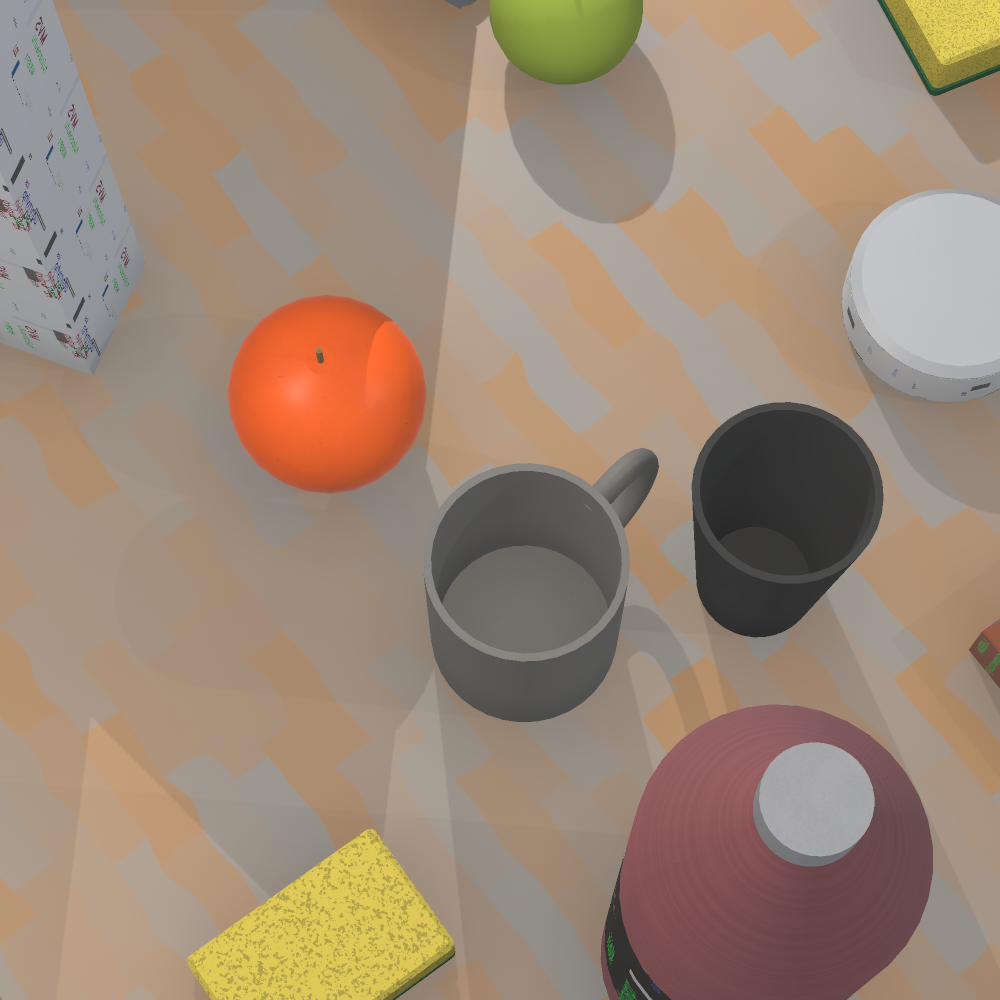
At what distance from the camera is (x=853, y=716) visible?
931mm

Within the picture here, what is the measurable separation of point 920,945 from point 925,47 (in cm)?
38.0

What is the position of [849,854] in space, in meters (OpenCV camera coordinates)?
(0.093, 0.095, 0.622)

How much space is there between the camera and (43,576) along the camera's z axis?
3.118 feet

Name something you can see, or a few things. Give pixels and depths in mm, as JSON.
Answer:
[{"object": "cup", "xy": [779, 514], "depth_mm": 937}, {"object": "mug", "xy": [532, 583], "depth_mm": 945}]

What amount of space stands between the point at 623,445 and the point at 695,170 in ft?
0.428

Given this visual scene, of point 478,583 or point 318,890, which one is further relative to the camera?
point 478,583

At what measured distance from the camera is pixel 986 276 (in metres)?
0.954

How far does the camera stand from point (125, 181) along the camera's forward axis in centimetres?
100.7

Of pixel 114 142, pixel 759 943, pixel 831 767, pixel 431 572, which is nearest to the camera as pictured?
pixel 831 767

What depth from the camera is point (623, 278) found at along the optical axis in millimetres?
992

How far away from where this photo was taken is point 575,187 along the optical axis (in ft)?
3.298

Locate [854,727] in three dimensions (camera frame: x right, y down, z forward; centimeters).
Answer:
(10.5, 6.7, 69.1)

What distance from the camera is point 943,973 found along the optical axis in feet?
2.950

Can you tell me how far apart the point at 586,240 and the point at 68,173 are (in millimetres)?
238

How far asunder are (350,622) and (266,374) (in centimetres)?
11.0

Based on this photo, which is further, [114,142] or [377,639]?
[114,142]

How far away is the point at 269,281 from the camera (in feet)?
3.253
